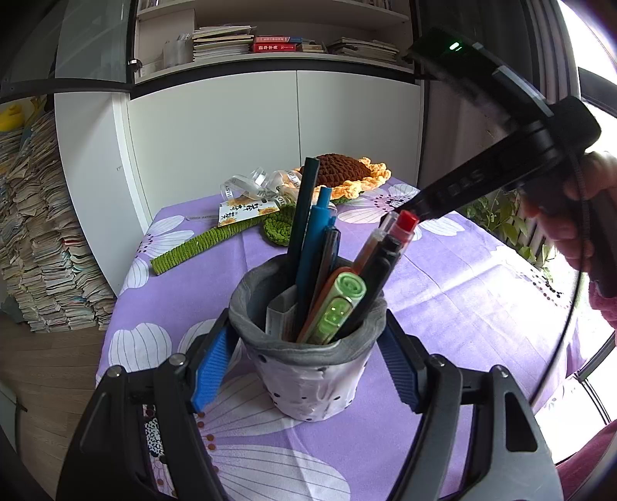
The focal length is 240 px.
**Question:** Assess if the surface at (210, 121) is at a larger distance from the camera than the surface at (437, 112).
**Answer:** Nope.

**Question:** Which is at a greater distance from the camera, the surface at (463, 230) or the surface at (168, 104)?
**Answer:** The surface at (168, 104).

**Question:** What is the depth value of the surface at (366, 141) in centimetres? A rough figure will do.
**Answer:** 76 cm.

